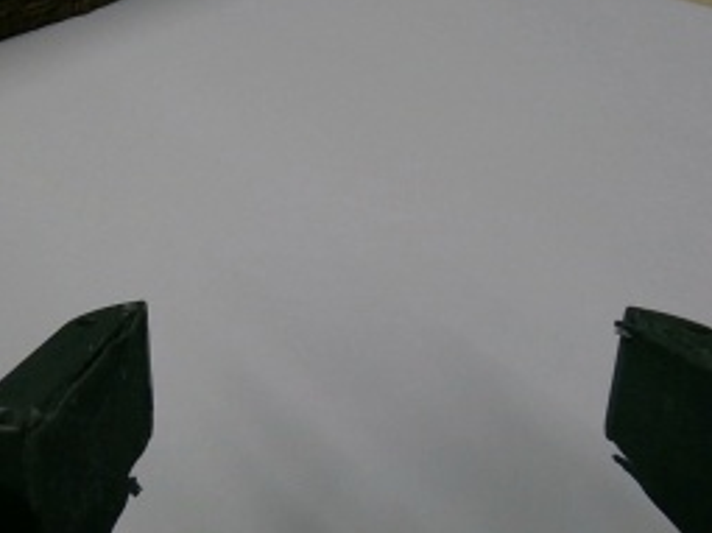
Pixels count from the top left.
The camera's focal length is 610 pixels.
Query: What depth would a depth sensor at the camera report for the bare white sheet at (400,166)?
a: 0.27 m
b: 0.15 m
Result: a: 0.27 m
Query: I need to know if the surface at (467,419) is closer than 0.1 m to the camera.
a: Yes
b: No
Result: b: No
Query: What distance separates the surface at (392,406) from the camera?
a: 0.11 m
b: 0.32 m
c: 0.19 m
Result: c: 0.19 m
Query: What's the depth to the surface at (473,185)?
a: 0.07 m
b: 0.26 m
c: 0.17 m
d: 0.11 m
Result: b: 0.26 m
